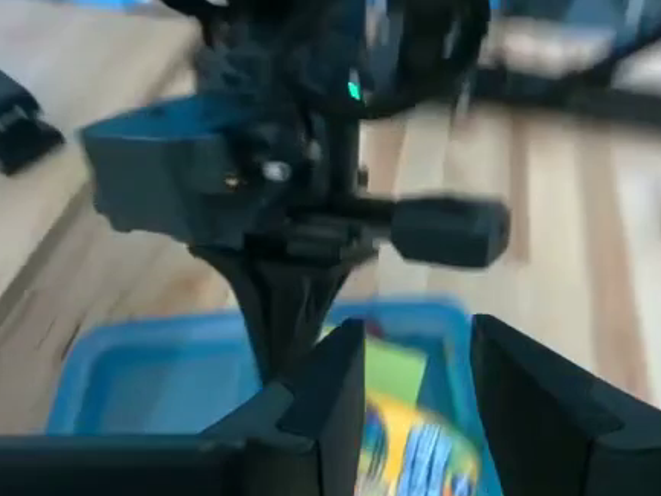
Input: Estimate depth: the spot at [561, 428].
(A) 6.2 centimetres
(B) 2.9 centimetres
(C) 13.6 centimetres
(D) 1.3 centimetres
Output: A
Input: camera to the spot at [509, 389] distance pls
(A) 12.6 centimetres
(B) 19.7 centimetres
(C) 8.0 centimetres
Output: C
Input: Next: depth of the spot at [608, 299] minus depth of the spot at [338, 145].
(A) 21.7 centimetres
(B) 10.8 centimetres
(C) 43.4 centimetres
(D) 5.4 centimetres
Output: A
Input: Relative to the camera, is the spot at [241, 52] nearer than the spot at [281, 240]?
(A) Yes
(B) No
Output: A
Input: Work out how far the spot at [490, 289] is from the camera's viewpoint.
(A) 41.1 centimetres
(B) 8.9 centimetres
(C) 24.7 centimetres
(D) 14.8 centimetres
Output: A
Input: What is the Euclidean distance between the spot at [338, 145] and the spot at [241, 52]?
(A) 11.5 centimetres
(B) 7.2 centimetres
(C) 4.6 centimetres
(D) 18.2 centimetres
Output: C
